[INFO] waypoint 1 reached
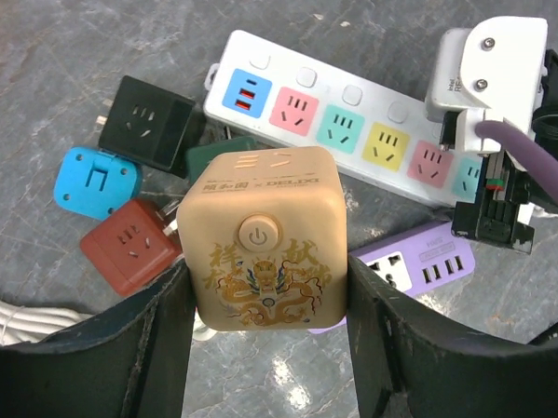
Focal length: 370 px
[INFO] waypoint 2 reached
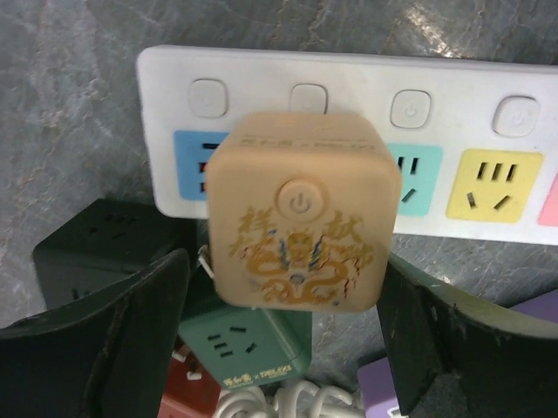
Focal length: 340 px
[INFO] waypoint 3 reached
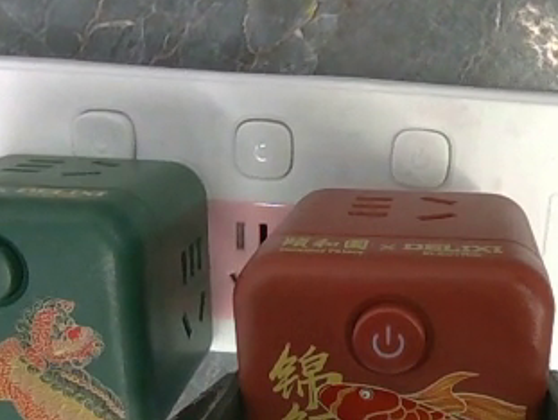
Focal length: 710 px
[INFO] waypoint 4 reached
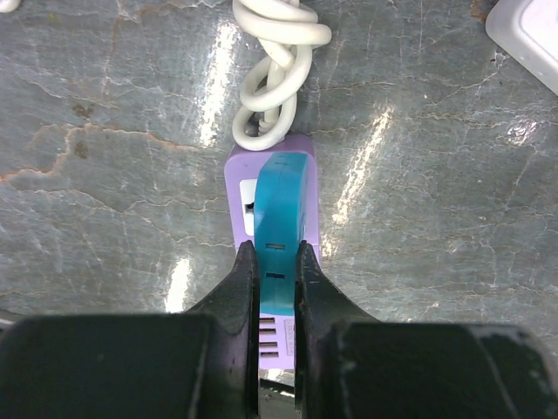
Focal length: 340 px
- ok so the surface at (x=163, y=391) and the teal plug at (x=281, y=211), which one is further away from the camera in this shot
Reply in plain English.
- That would be the teal plug at (x=281, y=211).
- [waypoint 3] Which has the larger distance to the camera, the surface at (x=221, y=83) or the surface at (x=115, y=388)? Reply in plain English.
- My answer is the surface at (x=221, y=83).
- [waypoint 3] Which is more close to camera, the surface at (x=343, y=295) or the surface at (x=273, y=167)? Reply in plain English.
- It's the surface at (x=343, y=295).
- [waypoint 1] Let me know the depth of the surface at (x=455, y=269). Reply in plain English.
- I'd say 31.3 centimeters.
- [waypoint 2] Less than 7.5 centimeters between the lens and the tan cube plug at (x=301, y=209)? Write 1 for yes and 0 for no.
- 0
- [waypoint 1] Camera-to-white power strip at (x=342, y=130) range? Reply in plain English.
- Roughly 31.1 centimeters.
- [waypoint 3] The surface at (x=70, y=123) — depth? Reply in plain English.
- It's roughly 20.0 centimeters from the lens.
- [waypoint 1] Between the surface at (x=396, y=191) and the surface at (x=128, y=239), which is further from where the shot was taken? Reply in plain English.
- Looks like the surface at (x=396, y=191).
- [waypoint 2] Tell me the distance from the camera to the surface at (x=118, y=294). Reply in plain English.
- 9.2 centimeters.
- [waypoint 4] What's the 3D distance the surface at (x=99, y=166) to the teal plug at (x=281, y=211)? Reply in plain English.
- Roughly 14.7 centimeters in a straight line.
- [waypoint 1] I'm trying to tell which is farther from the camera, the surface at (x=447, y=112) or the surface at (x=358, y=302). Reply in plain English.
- The surface at (x=447, y=112) sits farther back.
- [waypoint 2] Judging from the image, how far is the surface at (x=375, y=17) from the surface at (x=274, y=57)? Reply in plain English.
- 5.3 centimeters or so.
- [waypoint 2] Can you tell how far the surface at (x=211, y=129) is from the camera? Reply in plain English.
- Approximately 14.9 centimeters.
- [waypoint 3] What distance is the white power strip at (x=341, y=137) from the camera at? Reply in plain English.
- Roughly 18.8 centimeters from the viewpoint.
